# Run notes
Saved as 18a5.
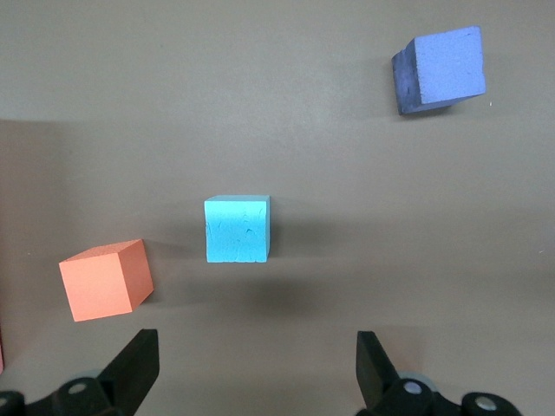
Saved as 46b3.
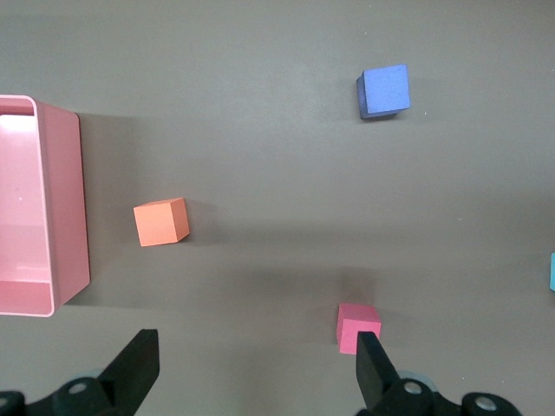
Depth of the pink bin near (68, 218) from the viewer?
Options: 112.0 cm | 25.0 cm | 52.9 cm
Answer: 52.9 cm
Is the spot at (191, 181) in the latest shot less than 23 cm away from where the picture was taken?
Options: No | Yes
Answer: No
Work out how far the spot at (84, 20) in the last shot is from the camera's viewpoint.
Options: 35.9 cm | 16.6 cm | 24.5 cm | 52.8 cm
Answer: 52.8 cm
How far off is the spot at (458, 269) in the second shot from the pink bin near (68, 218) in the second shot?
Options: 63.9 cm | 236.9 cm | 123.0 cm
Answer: 63.9 cm
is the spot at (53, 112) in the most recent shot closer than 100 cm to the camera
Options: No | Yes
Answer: Yes
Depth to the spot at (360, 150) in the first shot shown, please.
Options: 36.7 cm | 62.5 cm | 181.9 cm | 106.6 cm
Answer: 36.7 cm
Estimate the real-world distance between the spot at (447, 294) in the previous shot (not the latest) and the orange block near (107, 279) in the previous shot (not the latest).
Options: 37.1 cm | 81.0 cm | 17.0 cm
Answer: 37.1 cm
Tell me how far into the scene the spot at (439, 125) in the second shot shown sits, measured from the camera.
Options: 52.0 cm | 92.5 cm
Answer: 52.0 cm
